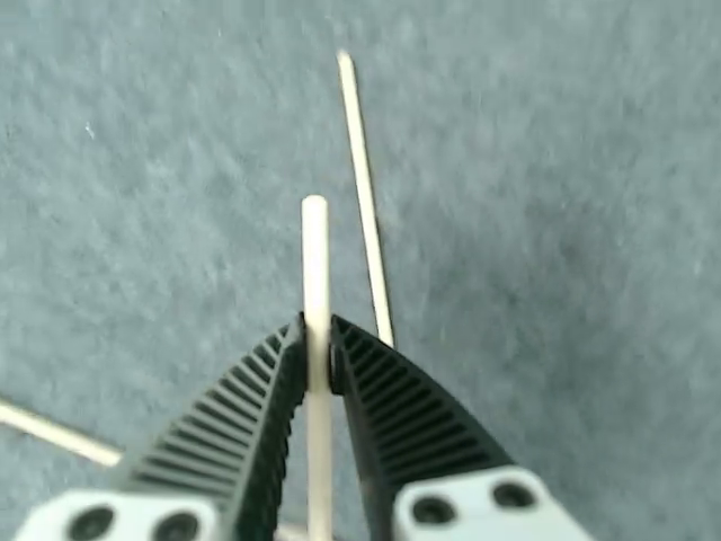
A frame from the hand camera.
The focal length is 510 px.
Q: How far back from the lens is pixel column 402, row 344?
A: 23.4 cm
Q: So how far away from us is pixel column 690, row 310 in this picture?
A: 25.0 cm
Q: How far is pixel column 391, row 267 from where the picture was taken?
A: 23.5 cm
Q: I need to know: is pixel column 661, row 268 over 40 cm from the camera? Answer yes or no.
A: no
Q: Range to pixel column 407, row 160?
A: 23.7 cm
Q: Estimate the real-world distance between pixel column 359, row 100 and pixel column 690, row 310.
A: 19.0 cm
